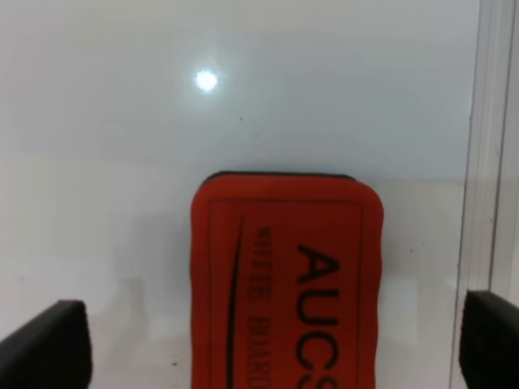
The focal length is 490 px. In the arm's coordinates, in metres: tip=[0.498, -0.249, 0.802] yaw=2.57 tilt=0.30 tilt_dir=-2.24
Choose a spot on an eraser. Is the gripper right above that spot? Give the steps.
Eraser: pixel (285, 279)
Spot straight below the gripper: (261, 277)
Gap right in the image ≈ 0.008 m
Gap up in the image ≈ -0.001 m
Image right, in the arm's axes = (cos(yaw), sin(yaw)) = (cos(2.57), sin(2.57)) = (-0.841, 0.541)
Image up, in the arm's axes = (-sin(yaw), cos(yaw)) = (-0.541, -0.841)
Move = gap right * image right + gap up * image up = 0.008 * (-0.841, 0.541) + (-0.001) * (-0.541, -0.841) = (-0.006, 0.005) m
Target = tip + move = (0.498, -0.249) + (-0.006, 0.005) = (0.492, -0.244) m
Distance to move = sqrt((-0.006)^2 + 0.005^2) = 0.008 m
Lined up (within 0.02 m)? 0.008 < 0.02, so yes
